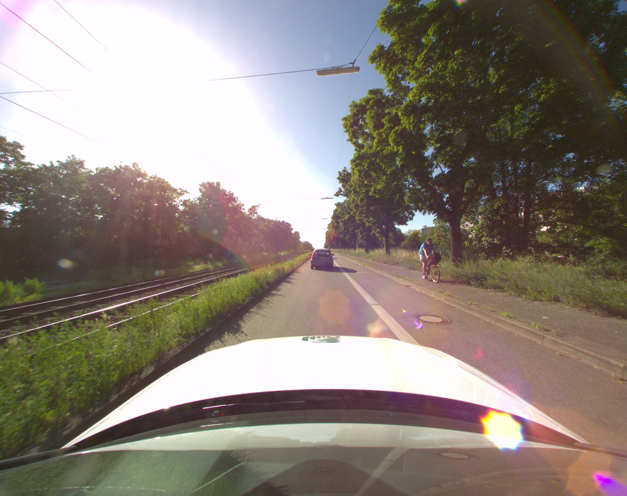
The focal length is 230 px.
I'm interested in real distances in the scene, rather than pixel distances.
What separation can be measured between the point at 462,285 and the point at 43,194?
33.7 m

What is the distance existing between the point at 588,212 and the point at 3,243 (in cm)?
3888

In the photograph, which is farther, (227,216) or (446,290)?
(227,216)

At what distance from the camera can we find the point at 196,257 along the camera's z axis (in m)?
44.9

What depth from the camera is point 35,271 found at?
20.8 meters

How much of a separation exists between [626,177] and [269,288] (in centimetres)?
1762

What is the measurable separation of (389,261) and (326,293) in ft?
40.0

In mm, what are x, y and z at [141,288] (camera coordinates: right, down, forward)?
(-8295, 1946, 11051)

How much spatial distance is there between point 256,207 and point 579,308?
61512 millimetres

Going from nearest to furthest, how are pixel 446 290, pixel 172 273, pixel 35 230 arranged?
pixel 446 290
pixel 172 273
pixel 35 230

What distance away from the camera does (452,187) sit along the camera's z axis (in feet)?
32.8

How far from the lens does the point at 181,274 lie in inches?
637

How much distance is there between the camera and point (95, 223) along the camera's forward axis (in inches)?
909

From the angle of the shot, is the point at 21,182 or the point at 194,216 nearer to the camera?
the point at 21,182

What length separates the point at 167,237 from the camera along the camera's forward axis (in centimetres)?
3807

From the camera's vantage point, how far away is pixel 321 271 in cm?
1560

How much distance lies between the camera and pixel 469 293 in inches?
270

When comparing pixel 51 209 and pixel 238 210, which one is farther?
pixel 238 210

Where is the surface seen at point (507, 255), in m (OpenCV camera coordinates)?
(11.14, 0.52, 13.79)

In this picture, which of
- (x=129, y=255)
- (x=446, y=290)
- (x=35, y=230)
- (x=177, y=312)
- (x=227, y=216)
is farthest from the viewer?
(x=227, y=216)

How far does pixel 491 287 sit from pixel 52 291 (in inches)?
617

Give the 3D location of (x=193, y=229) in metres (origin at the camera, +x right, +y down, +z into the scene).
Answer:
(-20.91, -2.75, 39.48)

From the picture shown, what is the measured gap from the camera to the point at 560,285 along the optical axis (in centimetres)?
540
